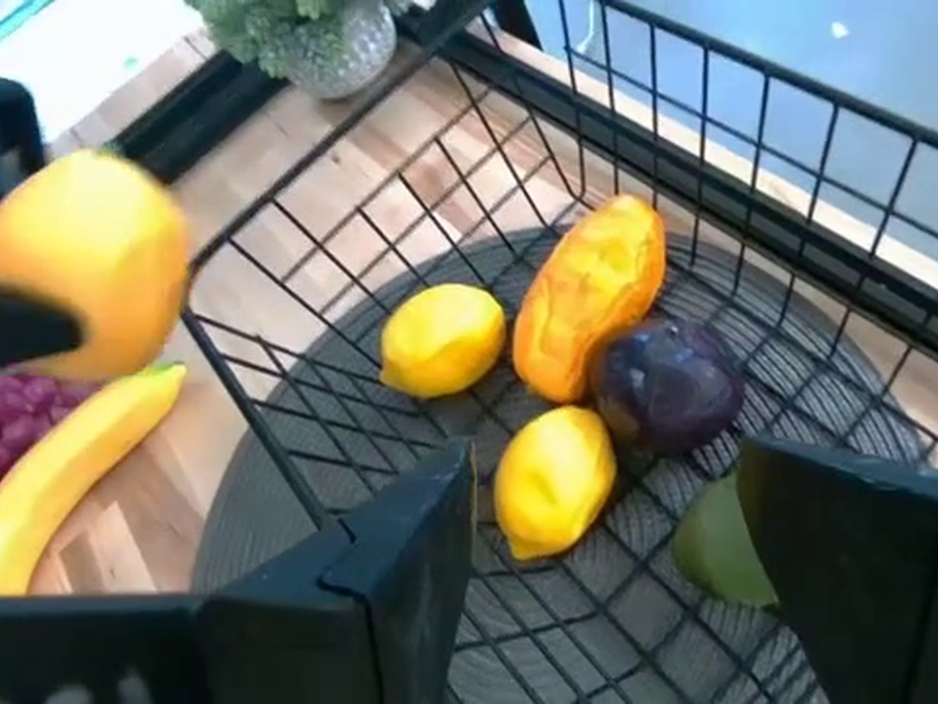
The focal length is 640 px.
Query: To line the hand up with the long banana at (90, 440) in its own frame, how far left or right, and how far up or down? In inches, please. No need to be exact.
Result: Left 11 inches / down 5 inches
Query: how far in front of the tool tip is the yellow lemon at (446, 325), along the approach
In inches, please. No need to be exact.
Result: 8 inches
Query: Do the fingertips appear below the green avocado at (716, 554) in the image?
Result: No
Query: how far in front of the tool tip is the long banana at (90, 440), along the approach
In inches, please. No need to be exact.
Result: 9 inches
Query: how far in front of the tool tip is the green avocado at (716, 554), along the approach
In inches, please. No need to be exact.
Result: 4 inches
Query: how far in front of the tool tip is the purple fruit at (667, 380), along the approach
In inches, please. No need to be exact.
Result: 6 inches
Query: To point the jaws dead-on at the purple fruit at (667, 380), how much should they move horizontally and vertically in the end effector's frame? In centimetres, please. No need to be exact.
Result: Right 4 centimetres / down 5 centimetres
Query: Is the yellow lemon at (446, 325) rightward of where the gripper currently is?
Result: No
